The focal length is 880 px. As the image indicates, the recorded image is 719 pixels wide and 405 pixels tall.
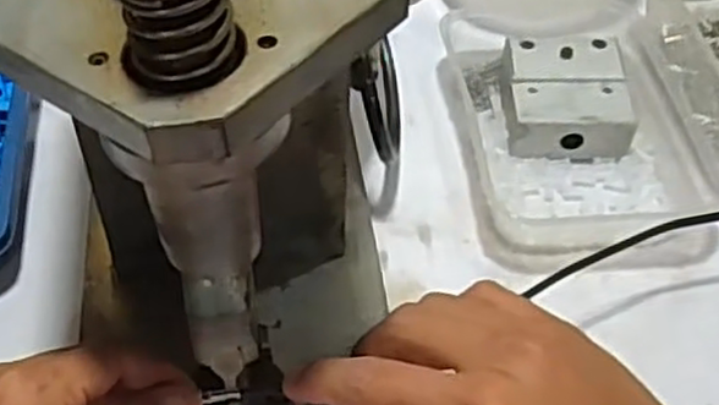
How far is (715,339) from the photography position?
45.2 cm

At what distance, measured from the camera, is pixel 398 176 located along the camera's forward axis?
518mm

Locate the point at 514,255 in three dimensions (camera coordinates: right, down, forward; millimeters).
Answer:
(78, 28, 480)

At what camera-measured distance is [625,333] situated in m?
0.455

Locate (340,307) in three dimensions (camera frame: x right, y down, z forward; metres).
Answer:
(-0.011, 0.052, 0.439)

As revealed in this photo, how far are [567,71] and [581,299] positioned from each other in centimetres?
13.6

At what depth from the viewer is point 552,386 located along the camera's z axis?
0.310 m

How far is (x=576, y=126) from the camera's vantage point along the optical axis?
0.505 metres

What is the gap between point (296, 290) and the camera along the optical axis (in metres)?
0.441

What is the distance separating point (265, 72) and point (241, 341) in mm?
120

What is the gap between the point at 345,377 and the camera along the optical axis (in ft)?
1.070

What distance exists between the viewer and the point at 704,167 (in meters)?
0.519

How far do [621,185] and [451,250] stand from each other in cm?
10.2

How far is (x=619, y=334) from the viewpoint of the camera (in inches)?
17.92

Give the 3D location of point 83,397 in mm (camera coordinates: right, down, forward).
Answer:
(-101, 72, 309)
